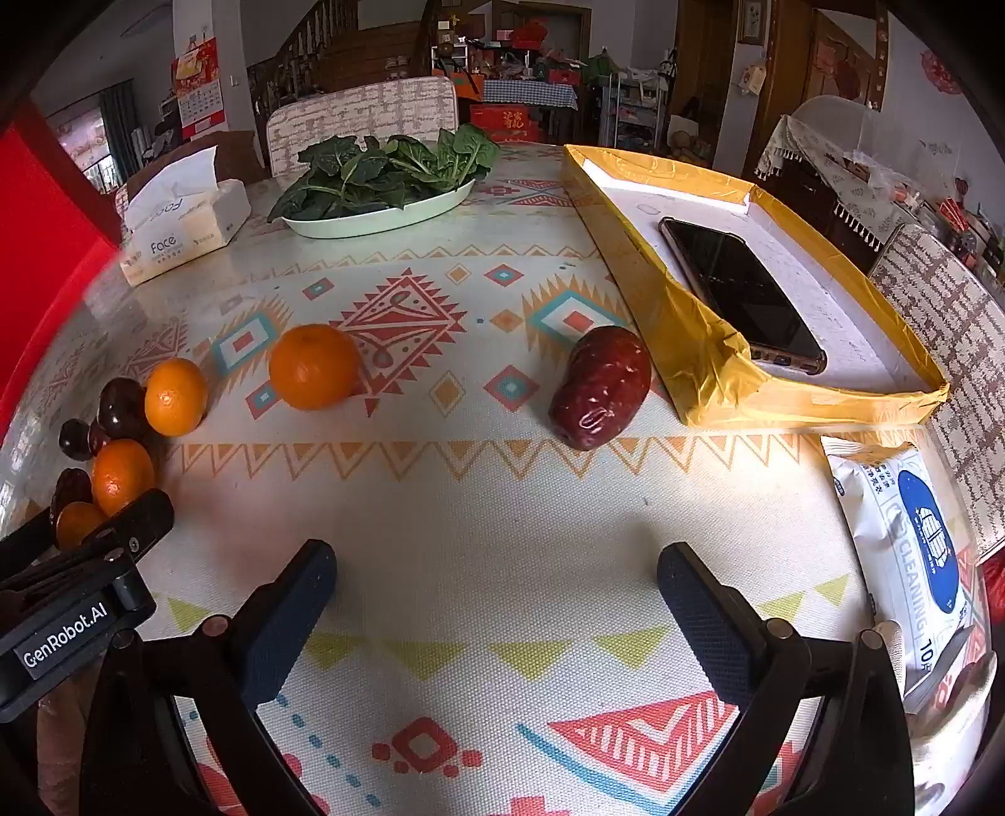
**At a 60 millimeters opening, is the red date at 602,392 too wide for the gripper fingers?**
no

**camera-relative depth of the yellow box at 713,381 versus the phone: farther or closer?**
closer

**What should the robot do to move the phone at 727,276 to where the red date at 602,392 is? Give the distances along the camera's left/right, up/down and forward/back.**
110 millimeters left; 85 millimeters down; 70 millimeters back

